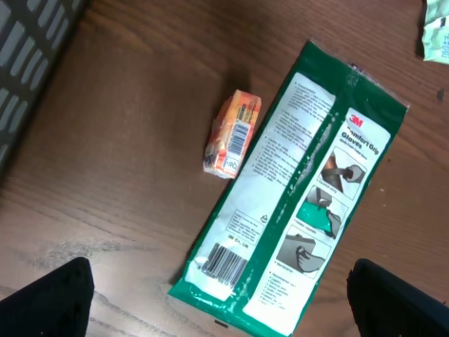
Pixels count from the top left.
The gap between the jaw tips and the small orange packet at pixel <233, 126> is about 18.5 cm.
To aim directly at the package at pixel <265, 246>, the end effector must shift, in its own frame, down.
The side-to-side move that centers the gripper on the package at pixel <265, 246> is 4.9 cm to the right.
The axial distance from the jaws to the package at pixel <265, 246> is 17.2 cm.
